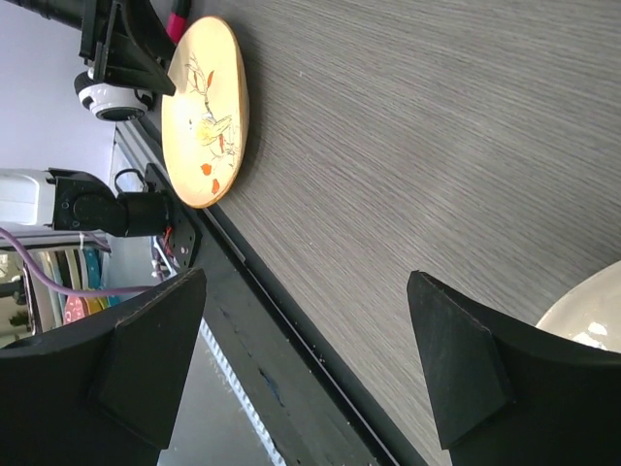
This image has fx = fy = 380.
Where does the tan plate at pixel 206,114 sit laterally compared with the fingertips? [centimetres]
12.0 left
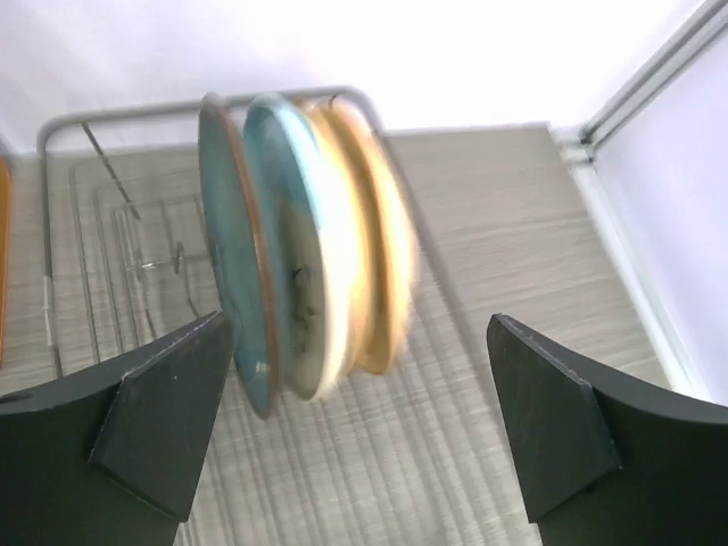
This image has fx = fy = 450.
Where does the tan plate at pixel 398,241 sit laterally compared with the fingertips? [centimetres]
2.1 right
